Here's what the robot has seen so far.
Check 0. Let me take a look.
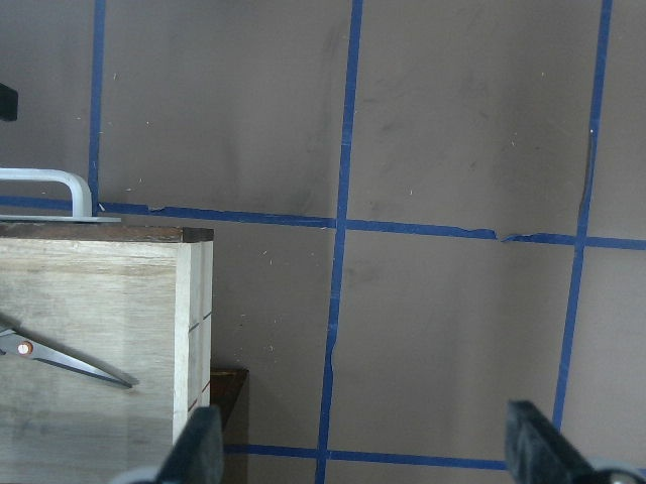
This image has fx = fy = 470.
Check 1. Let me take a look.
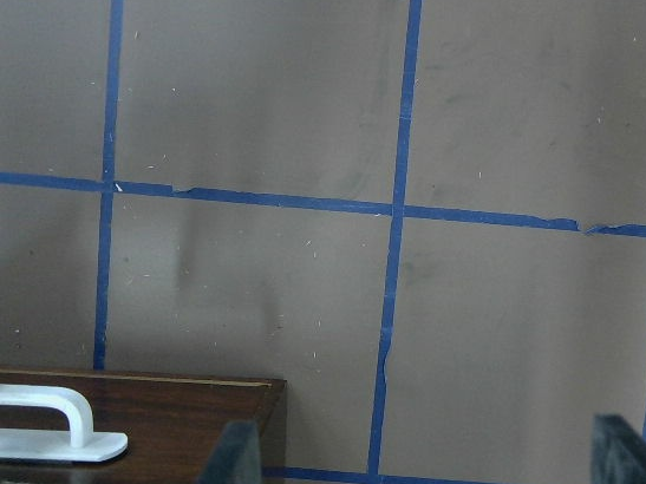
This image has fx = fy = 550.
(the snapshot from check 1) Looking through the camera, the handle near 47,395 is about 34.5 cm away.
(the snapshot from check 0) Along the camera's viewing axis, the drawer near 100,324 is 35.0 cm out.
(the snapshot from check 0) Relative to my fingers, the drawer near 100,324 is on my left.
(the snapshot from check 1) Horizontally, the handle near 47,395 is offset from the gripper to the left.
